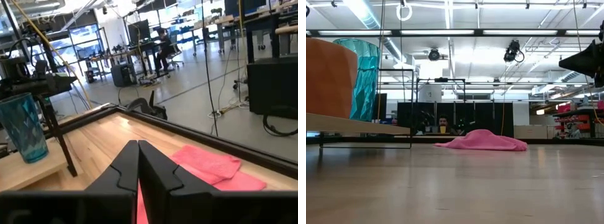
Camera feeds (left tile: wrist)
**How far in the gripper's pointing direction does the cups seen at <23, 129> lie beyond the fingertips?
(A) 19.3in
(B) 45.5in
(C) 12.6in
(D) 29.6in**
(C) 12.6in

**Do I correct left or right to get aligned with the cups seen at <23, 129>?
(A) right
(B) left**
(B) left

